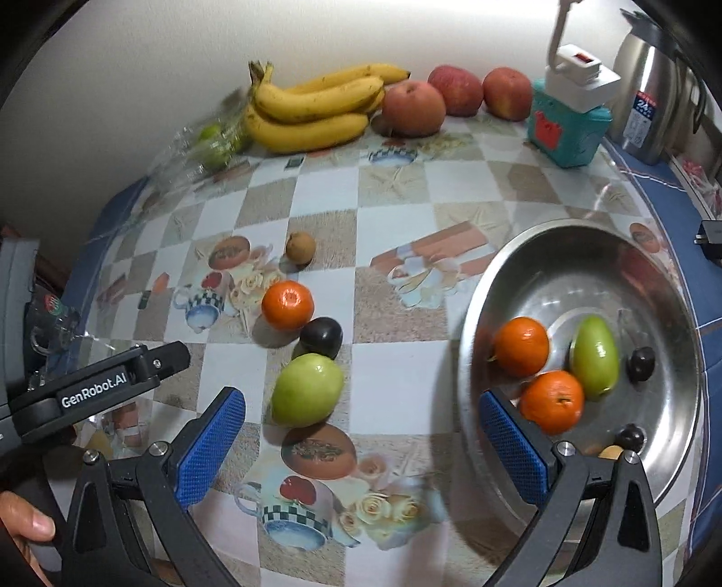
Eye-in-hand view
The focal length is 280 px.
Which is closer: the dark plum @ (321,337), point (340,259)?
the dark plum @ (321,337)
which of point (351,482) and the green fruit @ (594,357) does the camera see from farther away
point (351,482)
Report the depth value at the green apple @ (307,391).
15.0 cm
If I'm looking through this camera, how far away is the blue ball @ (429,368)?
can't see any blue ball
